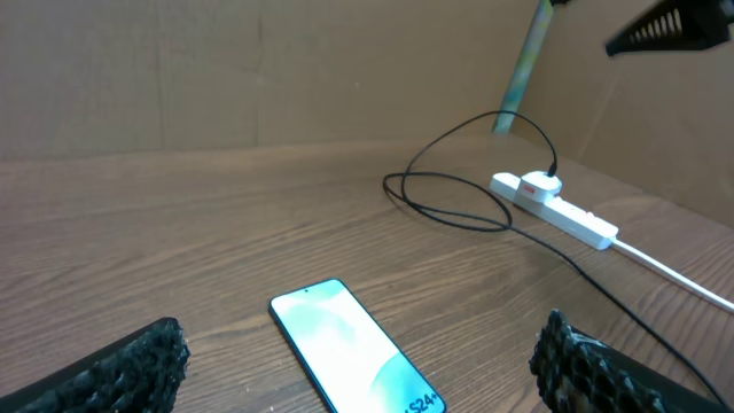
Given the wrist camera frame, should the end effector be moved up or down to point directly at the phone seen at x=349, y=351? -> down
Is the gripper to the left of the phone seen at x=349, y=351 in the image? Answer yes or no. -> No
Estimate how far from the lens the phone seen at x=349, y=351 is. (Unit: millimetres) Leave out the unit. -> 297
